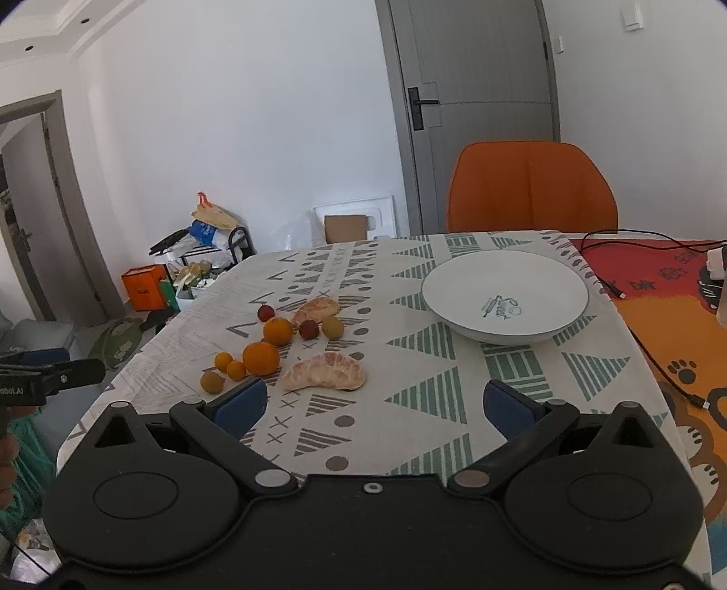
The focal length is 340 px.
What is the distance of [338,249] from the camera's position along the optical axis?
2.198 ft

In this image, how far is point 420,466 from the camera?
0.797 ft

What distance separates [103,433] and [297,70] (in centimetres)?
194.1

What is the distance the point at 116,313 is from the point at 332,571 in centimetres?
313.7

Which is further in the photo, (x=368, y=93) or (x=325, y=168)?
(x=325, y=168)

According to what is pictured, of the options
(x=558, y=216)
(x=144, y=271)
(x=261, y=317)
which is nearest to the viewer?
(x=261, y=317)

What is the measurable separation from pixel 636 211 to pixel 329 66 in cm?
158.0

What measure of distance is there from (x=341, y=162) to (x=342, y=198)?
209 mm

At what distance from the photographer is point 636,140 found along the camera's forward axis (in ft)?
2.62

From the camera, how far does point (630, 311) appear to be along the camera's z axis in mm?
356

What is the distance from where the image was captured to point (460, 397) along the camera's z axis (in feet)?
0.98

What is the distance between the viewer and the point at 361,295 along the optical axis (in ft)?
1.59

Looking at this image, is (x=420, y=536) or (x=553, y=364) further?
(x=553, y=364)

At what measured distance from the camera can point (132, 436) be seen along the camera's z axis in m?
0.06

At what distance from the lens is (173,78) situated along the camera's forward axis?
4.960 ft

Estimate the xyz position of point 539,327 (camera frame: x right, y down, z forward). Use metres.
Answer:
(0.186, 0.029, 0.353)

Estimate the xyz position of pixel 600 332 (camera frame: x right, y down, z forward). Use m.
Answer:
(0.259, 0.036, 0.327)

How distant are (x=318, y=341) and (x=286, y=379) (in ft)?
0.27

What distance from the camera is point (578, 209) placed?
29.94 inches

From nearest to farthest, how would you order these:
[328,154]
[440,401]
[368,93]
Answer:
[440,401] < [368,93] < [328,154]

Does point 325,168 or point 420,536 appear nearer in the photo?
point 420,536

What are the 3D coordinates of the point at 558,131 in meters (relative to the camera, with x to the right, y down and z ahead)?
(0.977, -0.906, 1.447)

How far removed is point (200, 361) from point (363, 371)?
0.23 meters
